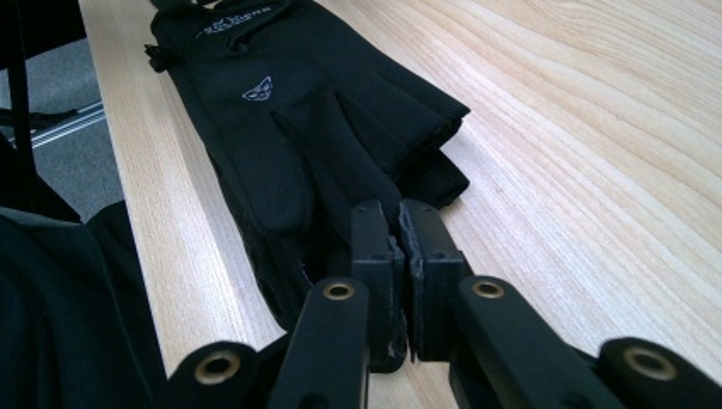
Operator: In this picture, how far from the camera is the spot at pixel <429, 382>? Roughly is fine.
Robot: 13 cm
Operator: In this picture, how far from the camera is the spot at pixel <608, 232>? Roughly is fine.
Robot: 15 cm
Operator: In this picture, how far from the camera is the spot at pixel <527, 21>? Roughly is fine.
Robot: 22 cm
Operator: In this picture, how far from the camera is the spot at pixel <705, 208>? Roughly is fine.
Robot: 15 cm
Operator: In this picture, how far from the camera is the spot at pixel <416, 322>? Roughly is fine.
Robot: 8 cm
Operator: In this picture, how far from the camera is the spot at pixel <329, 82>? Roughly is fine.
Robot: 18 cm
